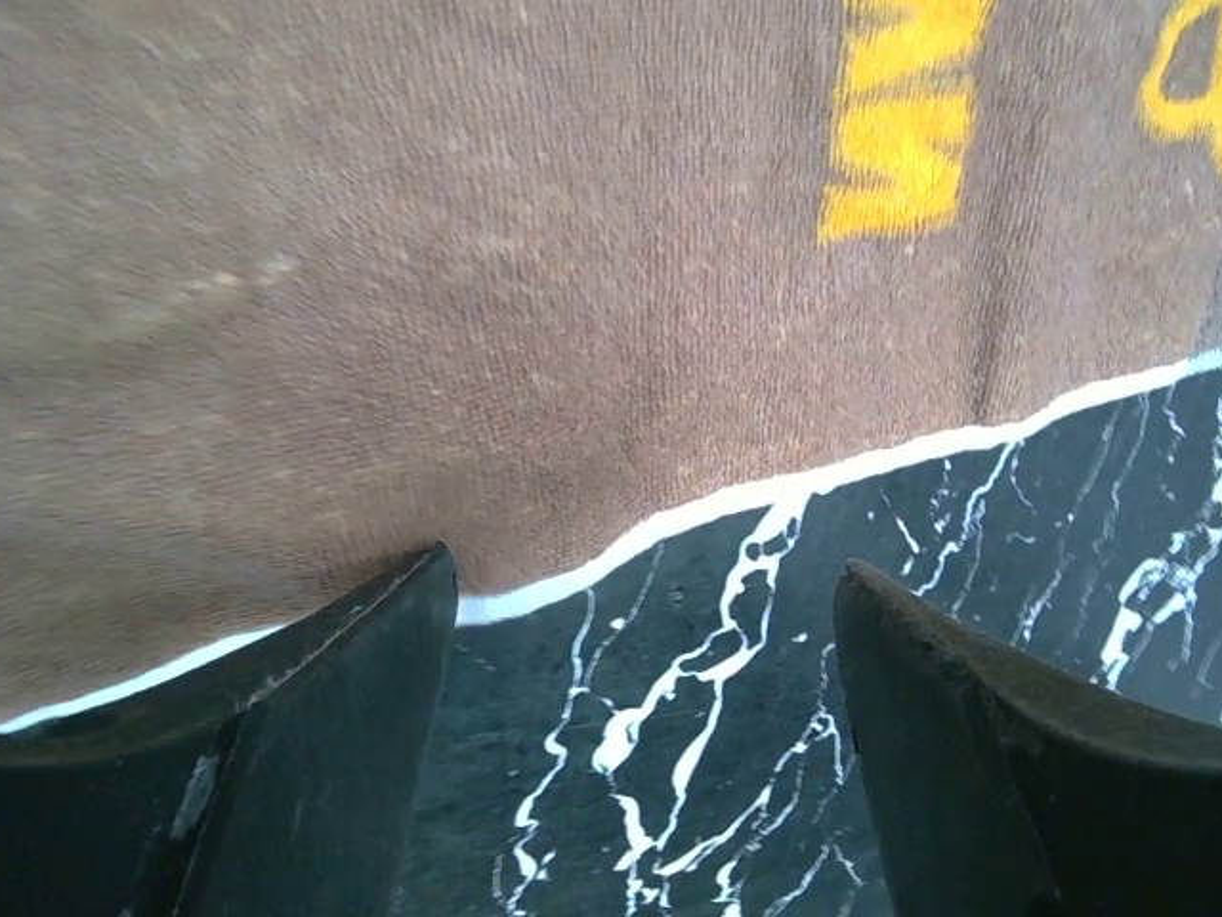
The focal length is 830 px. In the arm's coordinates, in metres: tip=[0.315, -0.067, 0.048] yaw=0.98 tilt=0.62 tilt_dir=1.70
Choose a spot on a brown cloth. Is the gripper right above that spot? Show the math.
Brown cloth: pixel (352, 277)
Where the gripper would land: (571, 494)
Offset right in the picture ≈ -0.037 m
Offset up in the picture ≈ 0.051 m
Picture right, in the arm's axes = (cos(yaw), sin(yaw)) = (cos(0.98), sin(0.98)) = (0.557, 0.830)
Picture up, in the arm's axes = (-sin(yaw), cos(yaw)) = (-0.830, 0.557)
Move = offset right × picture right + offset up × picture up = -0.037 × (0.557, 0.830) + 0.051 × (-0.830, 0.557) = (-0.063, -0.002) m
Goal = tip + move = (0.315, -0.067) + (-0.063, -0.002) = (0.252, -0.069) m
Distance to move = √((-0.063)² + (-0.002)²) = 0.063 m
Lined up (within 0.02 m)? 0.063 ≥ 0.02, so no
